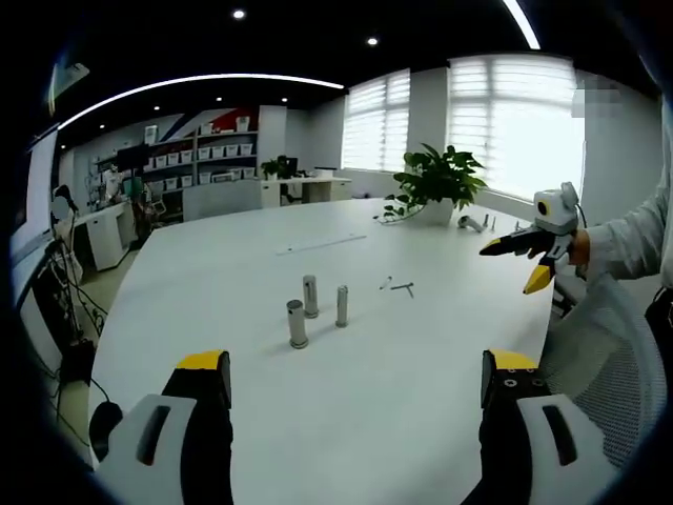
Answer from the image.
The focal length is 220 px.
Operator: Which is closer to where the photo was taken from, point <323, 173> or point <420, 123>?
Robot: point <420, 123>
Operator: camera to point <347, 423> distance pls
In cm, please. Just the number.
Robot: 17.0
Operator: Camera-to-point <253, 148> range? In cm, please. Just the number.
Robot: 433.6
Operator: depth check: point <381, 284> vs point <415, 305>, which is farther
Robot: point <381, 284>
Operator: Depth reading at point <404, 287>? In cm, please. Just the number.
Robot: 42.1
